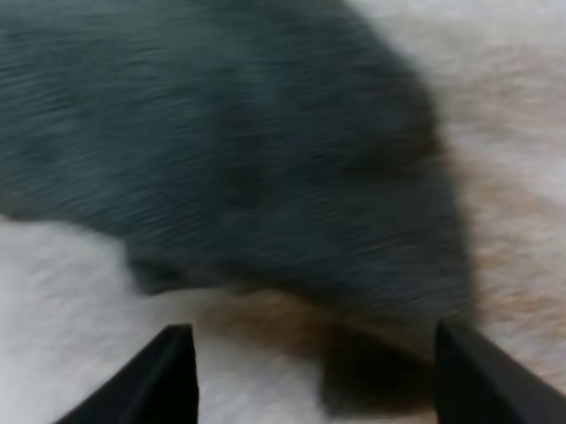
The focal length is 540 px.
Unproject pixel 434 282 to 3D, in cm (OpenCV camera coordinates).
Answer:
(4.2, 2.0, 15.2)

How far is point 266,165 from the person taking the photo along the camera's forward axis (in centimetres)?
15.5

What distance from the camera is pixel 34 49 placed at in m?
0.15

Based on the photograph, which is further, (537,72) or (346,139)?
(537,72)

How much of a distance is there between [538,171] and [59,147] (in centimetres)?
16.6

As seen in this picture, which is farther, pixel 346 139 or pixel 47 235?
pixel 47 235

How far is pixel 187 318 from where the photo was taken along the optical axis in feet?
0.54

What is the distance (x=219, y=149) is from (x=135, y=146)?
2.3 cm

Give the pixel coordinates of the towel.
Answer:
(239, 150)

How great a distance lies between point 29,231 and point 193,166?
0.10 metres

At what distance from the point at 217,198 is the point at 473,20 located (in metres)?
0.12

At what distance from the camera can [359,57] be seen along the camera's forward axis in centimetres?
15.7

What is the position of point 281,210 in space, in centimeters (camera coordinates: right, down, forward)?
(-0.1, 0.0, 15.5)

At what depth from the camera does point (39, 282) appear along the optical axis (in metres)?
0.22

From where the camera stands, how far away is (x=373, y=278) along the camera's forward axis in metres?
0.15

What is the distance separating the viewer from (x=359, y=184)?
0.15 m

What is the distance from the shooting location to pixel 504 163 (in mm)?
204

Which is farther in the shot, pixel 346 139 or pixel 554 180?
pixel 554 180
